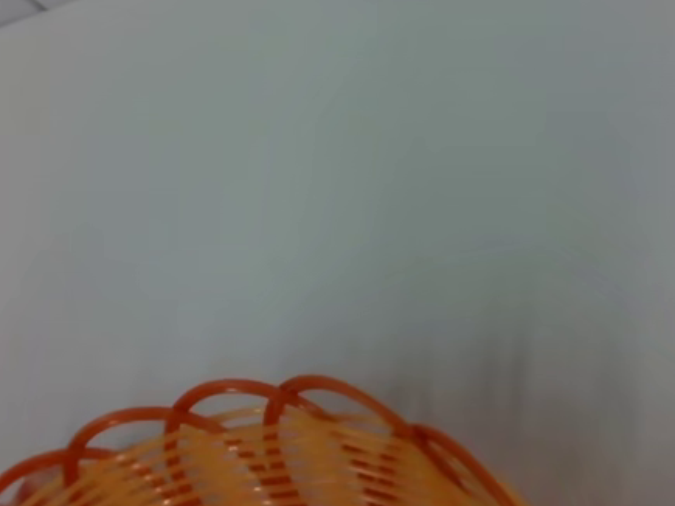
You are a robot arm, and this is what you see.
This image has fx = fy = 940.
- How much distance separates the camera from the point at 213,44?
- 39 cm
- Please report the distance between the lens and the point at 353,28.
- 34 cm
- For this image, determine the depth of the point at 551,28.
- 29 cm
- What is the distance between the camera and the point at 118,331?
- 35 cm
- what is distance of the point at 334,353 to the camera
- 29 cm
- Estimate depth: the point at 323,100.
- 34 cm
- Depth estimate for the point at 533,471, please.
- 24 cm
